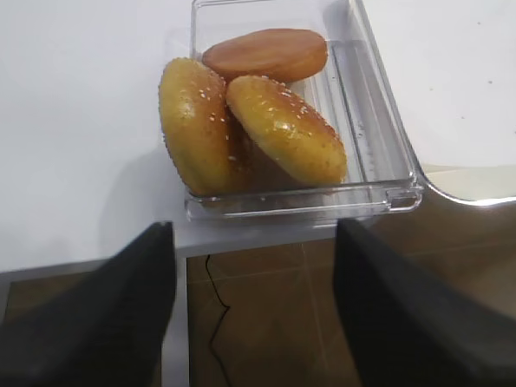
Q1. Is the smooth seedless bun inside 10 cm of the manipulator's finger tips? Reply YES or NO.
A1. NO

